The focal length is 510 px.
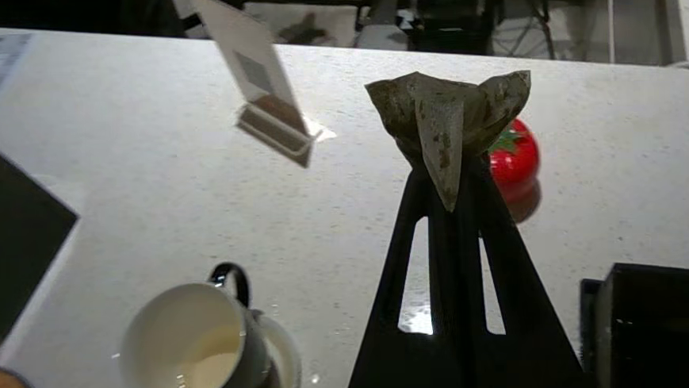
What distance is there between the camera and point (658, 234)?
16.29 inches

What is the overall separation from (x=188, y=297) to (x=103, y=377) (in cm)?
14.7

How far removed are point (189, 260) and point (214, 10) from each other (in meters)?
0.234

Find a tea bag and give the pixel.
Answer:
(445, 124)

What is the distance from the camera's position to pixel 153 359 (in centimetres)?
39.0

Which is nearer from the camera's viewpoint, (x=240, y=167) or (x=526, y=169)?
(x=526, y=169)

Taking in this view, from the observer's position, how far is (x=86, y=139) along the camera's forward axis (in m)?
0.625

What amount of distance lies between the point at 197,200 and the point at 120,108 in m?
0.181

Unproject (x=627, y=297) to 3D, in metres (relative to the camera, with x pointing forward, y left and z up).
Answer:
(0.318, -0.188, -0.069)

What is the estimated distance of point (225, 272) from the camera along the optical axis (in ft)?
1.354

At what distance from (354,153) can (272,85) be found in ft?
0.345

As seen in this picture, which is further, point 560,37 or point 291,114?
point 560,37

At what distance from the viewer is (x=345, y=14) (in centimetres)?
190.0

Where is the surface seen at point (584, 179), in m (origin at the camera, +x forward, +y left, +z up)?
(0.458, -0.227, 0.013)

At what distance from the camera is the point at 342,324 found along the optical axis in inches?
17.31

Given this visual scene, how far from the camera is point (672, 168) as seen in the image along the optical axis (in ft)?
1.452

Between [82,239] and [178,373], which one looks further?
[82,239]

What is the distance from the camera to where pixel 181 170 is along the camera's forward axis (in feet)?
1.880
